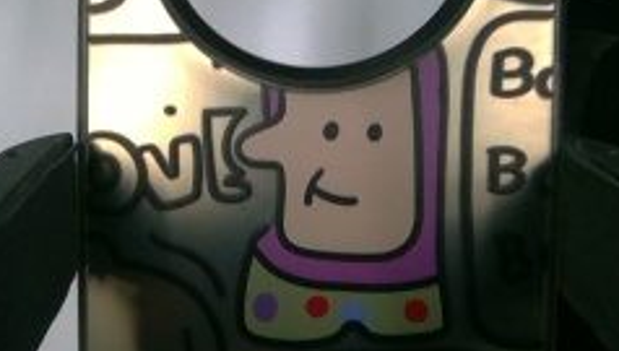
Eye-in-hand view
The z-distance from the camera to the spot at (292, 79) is 3 in.
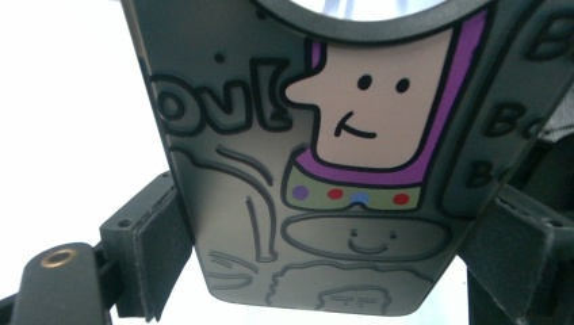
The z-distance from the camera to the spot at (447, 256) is 3 in.
